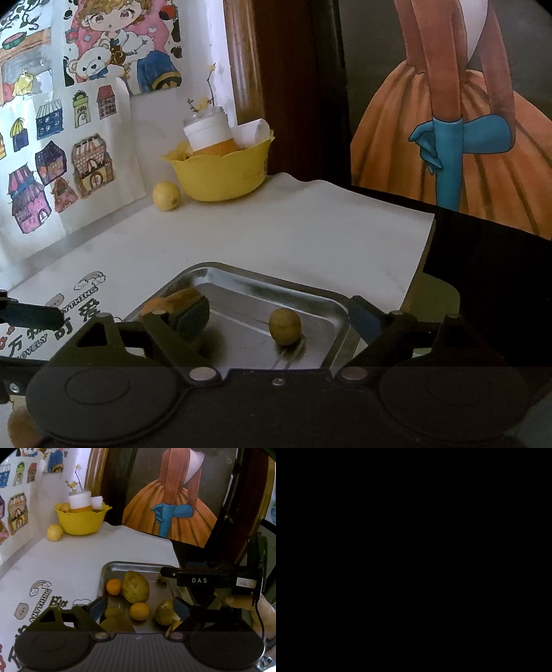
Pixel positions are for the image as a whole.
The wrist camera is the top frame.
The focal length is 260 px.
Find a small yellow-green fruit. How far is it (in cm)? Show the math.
Position in the image: (285, 326)
Endpoints: (269, 328), (301, 325)
Span in pixels = √((301 - 269)² + (328 - 325)²) = 32 px
True span ≈ 2.5 cm
Depth = focal length · true span / span in pixels = 260 · 2.5 / 32 = 20.3 cm
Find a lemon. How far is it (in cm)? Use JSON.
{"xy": [166, 196], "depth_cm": 43.8}
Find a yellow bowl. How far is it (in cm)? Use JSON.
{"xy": [221, 176], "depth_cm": 40.6}
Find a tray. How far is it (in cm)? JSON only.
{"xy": [276, 281], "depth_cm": 24.3}
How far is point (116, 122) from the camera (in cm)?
37.7
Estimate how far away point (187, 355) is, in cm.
6.3
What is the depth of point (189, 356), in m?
0.062
